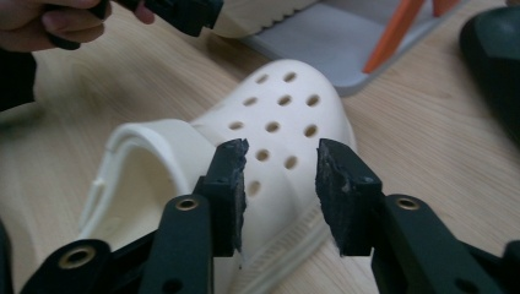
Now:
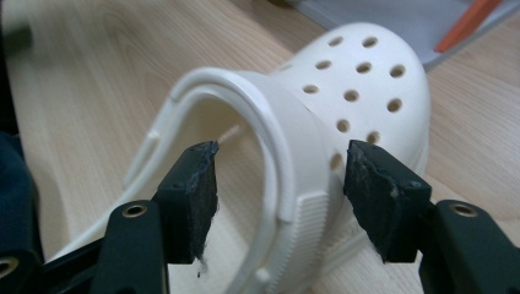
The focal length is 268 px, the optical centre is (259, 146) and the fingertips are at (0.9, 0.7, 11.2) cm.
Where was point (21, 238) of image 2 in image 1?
out of view
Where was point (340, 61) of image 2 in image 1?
[264, 97]
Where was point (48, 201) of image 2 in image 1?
[20, 250]
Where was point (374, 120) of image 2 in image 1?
[292, 146]
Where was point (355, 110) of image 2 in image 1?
[275, 140]
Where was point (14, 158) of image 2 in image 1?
out of view
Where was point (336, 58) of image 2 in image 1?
[262, 94]
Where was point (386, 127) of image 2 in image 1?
[303, 152]
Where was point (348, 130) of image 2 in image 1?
[268, 158]
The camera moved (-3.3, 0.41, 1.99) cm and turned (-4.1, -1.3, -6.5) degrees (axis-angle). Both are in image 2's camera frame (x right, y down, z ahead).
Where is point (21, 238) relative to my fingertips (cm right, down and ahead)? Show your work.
Match in image 1: out of view, so can't triangulate
Depth: about 18.2 cm
Right of the camera = (x - centre x) * depth / focal length = (21 - 259) * 18.2 / 268 = -16.2 cm
Down from the camera = (y - centre y) * depth / focal length = (238 - 146) * 18.2 / 268 = 6.2 cm
Offset = (right, down, depth) - fingertips = (-16.2, 6.2, 18.2) - (0.9, 0.7, 11.2) = (-17.1, 5.5, 7.0) cm
If I closed now, would that point be between the fingertips? no
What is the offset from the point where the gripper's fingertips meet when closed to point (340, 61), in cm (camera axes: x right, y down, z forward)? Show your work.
Match in image 1: (264, 97)
Lens distortion: small
With the camera's turn undone = (264, 97) rotated by (4.1, 1.3, 6.5) degrees = (277, 78)
Parallax in x = 277 - 340 = -63 px
Pixels from centre = 277 - 259 = 18 px
Depth = (focal length * move right - pixels from centre * move ahead) / parallax = (268 * (-3.3) - 18 * 1.99) / (-63) = (-884.4 - 35.82) / (-63) = -920.22 / (-63) = 14.6 cm
Right of the camera = (x - centre x) * depth / focal length = (340 - 259) * 14.6 / 268 = 4.4 cm
Down from the camera = (y - centre y) * depth / focal length = (61 - 146) * 14.6 / 268 = -4.6 cm
Offset = (right, down, depth) - fingertips = (4.4, -4.6, 14.6) - (0.9, 0.7, 11.2) = (3.5, -5.3, 3.4) cm
If I closed now, would that point be between the fingertips? no
